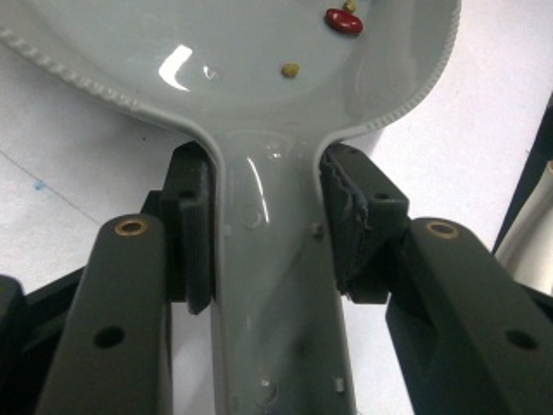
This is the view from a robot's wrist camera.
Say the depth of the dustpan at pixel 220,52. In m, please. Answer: 0.12
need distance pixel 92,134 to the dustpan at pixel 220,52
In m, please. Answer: 0.05
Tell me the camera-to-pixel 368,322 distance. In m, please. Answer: 0.14
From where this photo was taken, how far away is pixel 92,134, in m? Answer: 0.11
